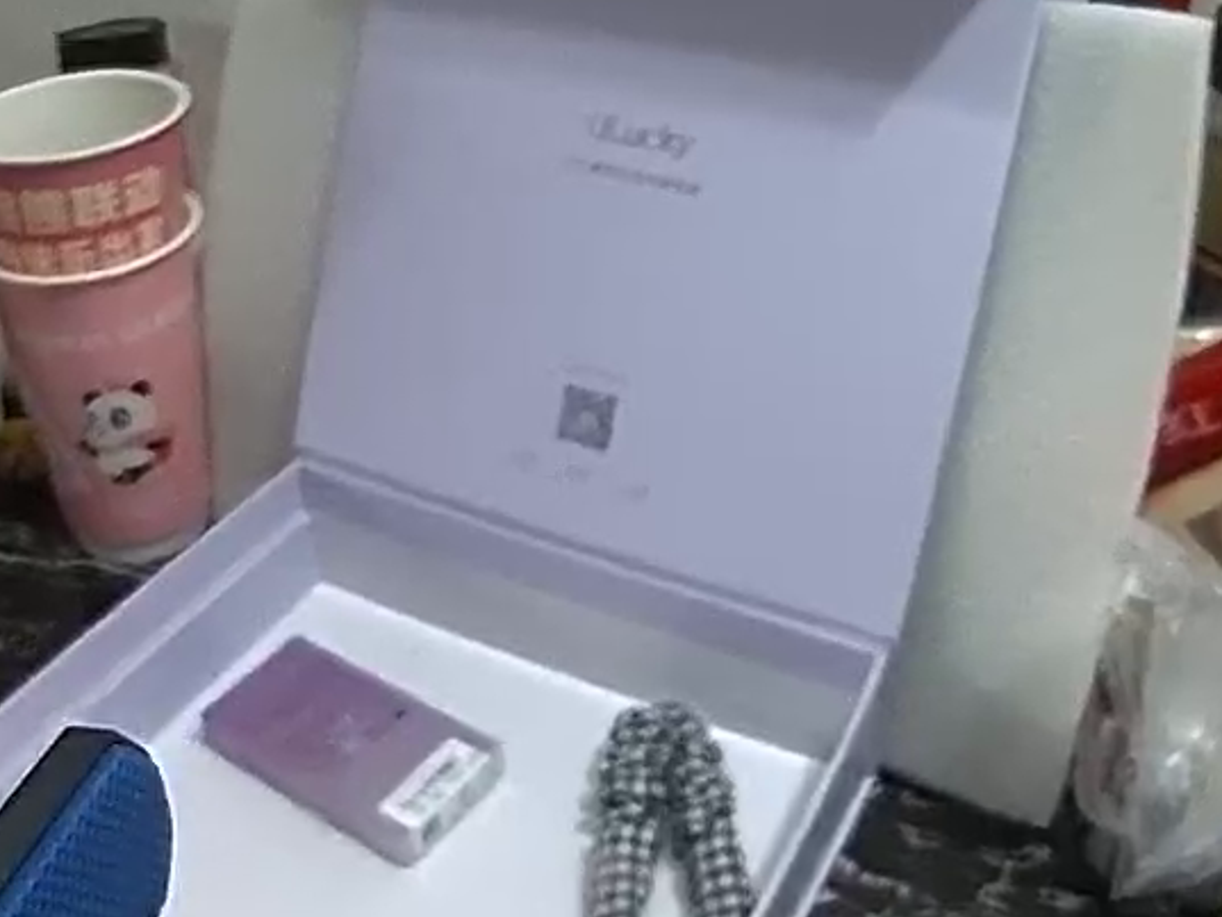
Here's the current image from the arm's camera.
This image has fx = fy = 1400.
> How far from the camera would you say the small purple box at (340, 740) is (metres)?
approximately 0.420 m
